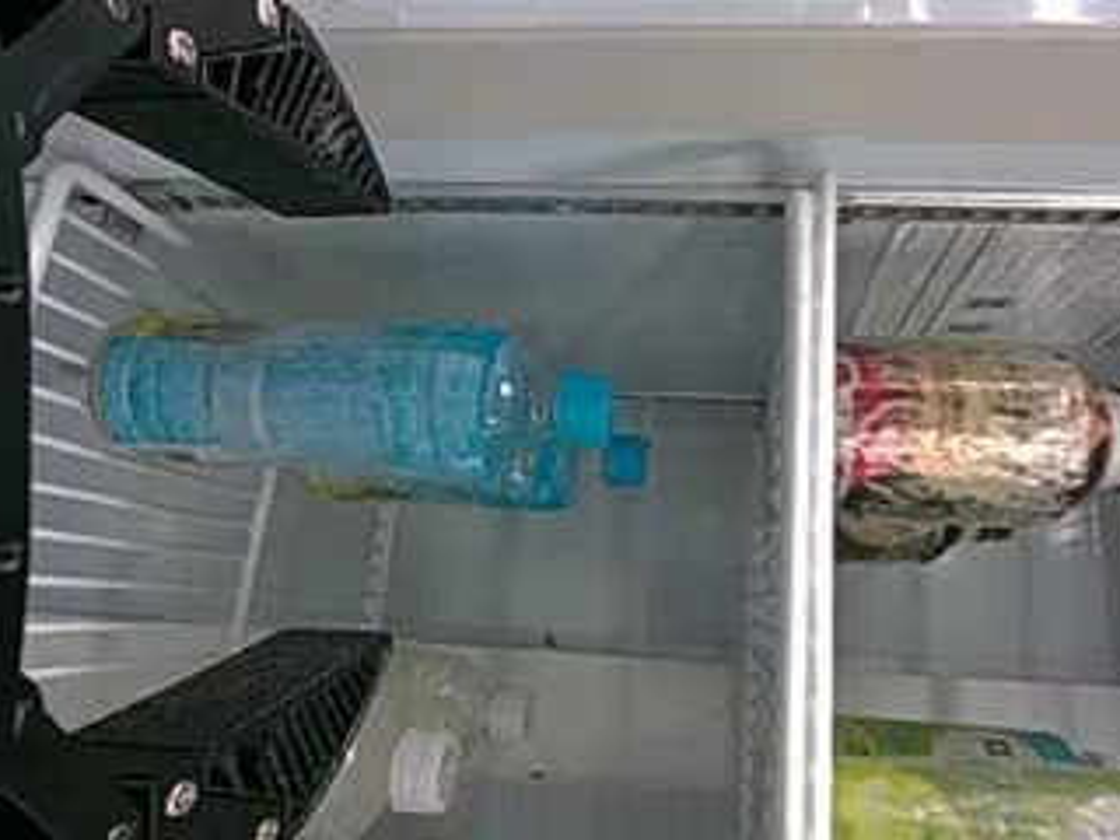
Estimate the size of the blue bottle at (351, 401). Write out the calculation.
Real size ≈ 20.3 cm
Endpoints: (91, 377), (611, 426)
Size in the image = √((611 − 91)² + (426 − 377)²) = 522 px
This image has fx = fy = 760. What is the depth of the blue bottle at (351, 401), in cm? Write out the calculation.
Distance from the camera = focal length × real size / size in the image = 760 × 20.3 / 522 = 29.6 cm
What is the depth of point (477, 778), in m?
0.54
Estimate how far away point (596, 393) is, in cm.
30.4
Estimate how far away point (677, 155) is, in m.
0.28
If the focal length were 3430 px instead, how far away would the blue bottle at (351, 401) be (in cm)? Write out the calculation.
Distance from the camera = focal length × real size / size in the image = 3430 × 20.3 / 522 = 133.4 cm
